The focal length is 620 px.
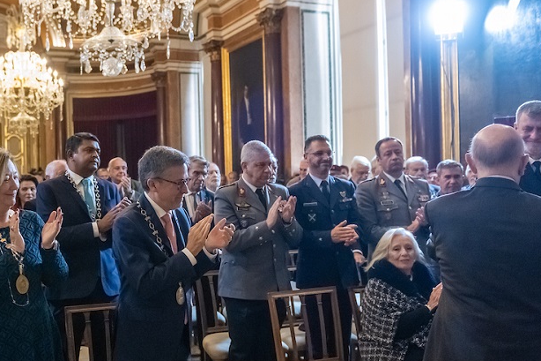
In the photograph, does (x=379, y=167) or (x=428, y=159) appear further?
(x=428, y=159)

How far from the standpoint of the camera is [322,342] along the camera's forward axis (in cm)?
346

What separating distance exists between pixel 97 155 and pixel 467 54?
3.91m

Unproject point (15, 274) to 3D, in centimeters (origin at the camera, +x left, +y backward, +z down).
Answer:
(86, -201, 32)

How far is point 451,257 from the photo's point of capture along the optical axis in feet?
7.28

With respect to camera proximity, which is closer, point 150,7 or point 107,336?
point 107,336

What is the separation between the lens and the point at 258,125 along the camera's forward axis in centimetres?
885

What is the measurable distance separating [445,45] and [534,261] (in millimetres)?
4534

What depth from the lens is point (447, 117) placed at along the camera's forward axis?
20.6 feet

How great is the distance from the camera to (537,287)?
2.14 metres

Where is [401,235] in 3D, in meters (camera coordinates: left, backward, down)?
(-0.64, -3.18, 0.27)

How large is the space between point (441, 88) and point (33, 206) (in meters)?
4.01

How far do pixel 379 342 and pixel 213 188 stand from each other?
413 centimetres

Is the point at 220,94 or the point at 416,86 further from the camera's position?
the point at 220,94

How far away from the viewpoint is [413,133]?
6.43m

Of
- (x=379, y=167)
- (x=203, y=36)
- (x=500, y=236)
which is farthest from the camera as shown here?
(x=203, y=36)

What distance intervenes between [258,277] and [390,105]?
4461 millimetres

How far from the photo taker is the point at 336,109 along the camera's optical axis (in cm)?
849

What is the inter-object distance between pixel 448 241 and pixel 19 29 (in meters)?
10.2

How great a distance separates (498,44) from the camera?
5824 millimetres

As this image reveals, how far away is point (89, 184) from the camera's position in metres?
3.70

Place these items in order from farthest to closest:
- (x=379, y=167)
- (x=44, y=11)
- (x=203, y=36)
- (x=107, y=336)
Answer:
(x=203, y=36)
(x=44, y=11)
(x=379, y=167)
(x=107, y=336)

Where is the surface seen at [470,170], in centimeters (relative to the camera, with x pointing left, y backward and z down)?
(-143, -471, -7)
